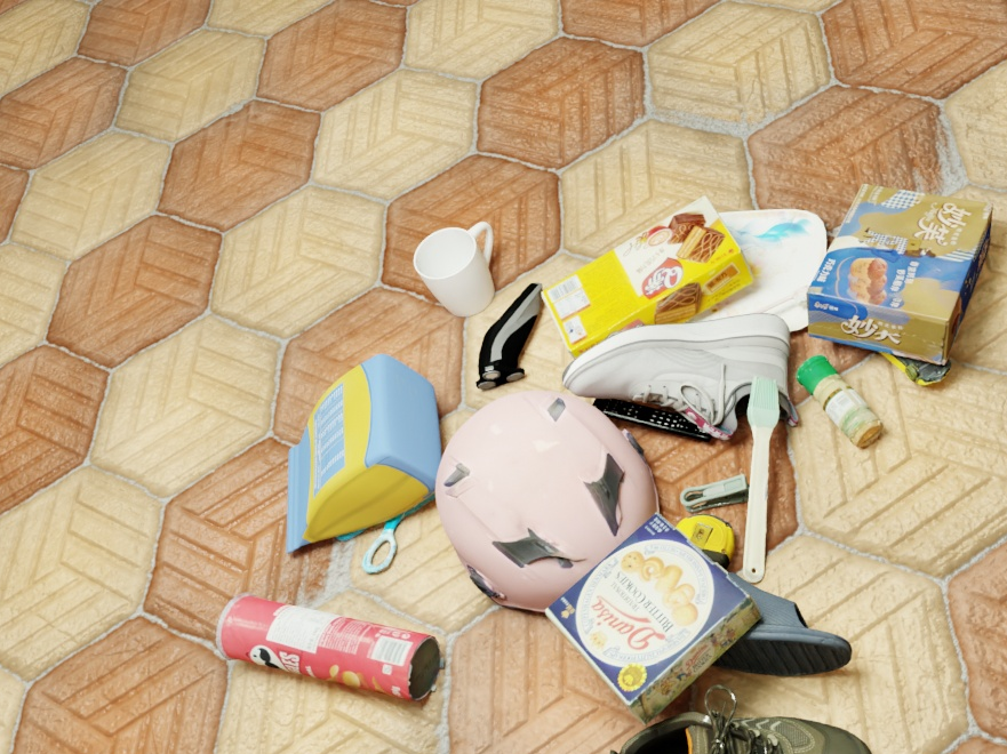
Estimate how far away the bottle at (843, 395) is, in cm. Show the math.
Edges: (805, 360), (875, 441)
Actual size across the line of sight ≈ 11.6 cm
Size in the image = √((875 − 805)² + (441 − 360)²) = 107 px
Focal length ≈ 1050 px
Depth = focal length × actual size / size in the image = 1050 × 11.6 / 107 = 113.8 cm
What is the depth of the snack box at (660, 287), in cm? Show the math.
Edges: (563, 338), (735, 239)
Actual size across the line of sight ≈ 23.5 cm
Size in the image = √((735 − 563)² + (338 − 239)²) = 198 px
Depth = focal length × actual size / size in the image = 1050 × 23.5 / 198 = 124.6 cm
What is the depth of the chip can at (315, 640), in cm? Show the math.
Edges: (218, 623), (438, 672)
Actual size across the line of sight ≈ 23.6 cm
Size in the image = √((438 − 218)² + (672 − 623)²) = 225 px
Depth = focal length × actual size / size in the image = 1050 × 23.6 / 225 = 110.1 cm
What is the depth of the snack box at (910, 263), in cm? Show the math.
Edges: (912, 190), (878, 352)
Actual size across the line of sight ≈ 18.4 cm
Size in the image = √((912 − 878)² + (352 − 190)²) = 166 px
Depth = focal length × actual size / size in the image = 1050 × 18.4 / 166 = 116.4 cm
